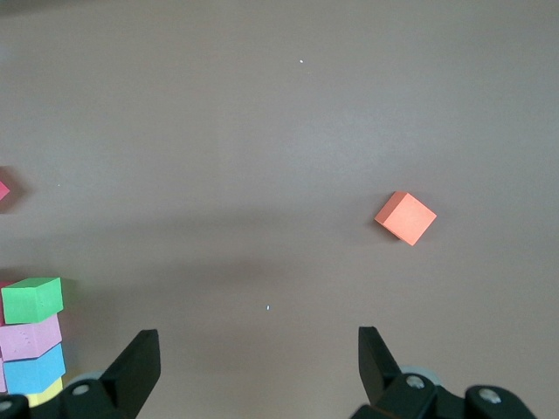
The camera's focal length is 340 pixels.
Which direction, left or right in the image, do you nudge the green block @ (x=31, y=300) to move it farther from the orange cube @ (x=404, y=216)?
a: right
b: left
b: left
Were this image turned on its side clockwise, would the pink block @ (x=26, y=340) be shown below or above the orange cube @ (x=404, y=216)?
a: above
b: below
a: above
